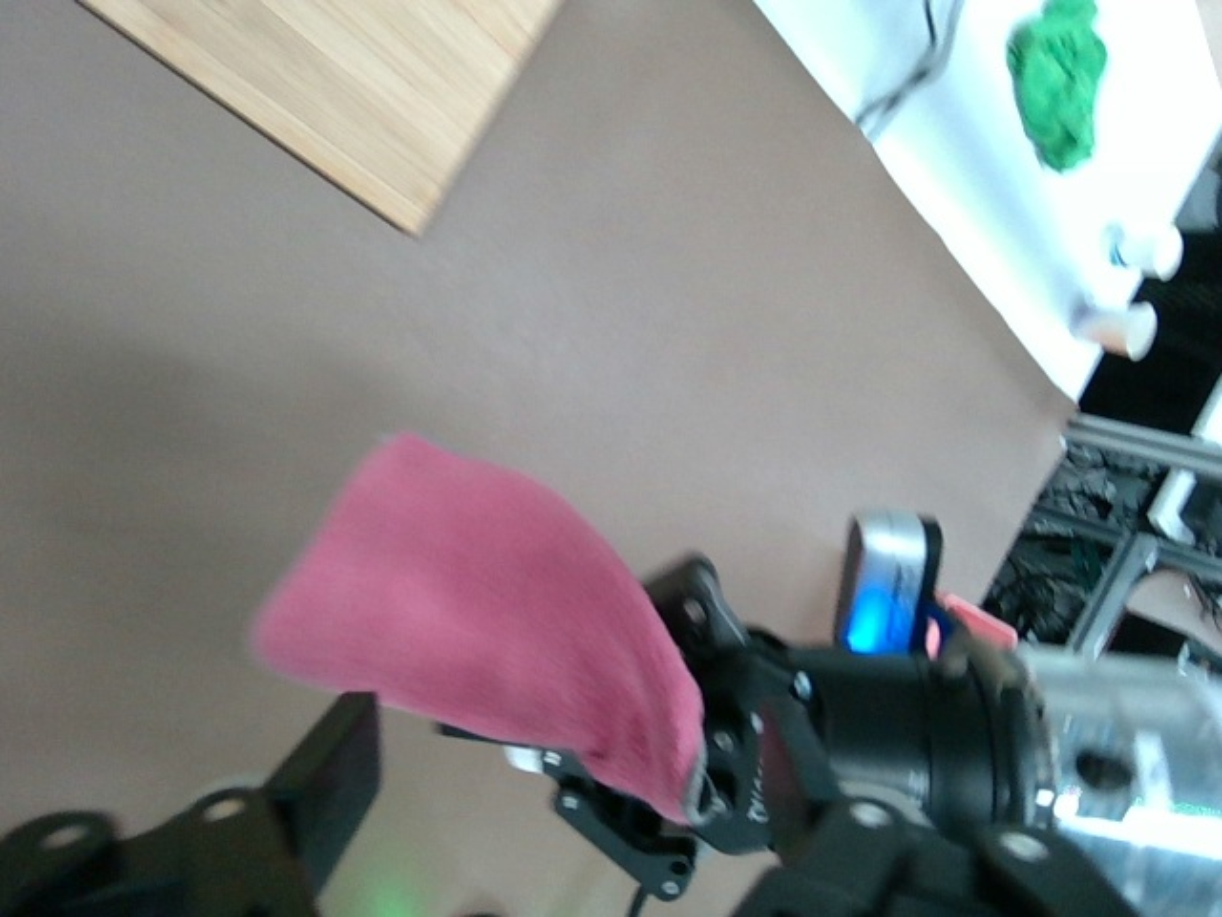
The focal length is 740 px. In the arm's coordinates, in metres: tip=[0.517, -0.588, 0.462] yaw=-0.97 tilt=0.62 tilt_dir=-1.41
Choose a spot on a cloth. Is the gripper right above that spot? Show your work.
Cloth: pixel (478, 612)
Going straight down, the gripper lands at: (511, 679)
Error right in the picture ≈ -0.002 m
Error up in the picture ≈ 0.013 m
Picture right, in the arm's axes = (cos(yaw), sin(yaw)) = (cos(-0.97), sin(-0.97)) = (0.565, -0.825)
Picture up, in the arm's axes = (-sin(yaw), cos(yaw)) = (0.825, 0.565)
Move = error right · picture right + error up · picture up = -0.002 · (0.565, -0.825) + 0.013 · (0.825, 0.565) = (0.010, 0.009) m
New position = tip + move = (0.517, -0.588) + (0.010, 0.009) = (0.527, -0.579) m
Distance to move = √(0.010² + 0.009²) = 0.013 m
Lined up (within 0.02 m)? 0.013 < 0.02, so yes
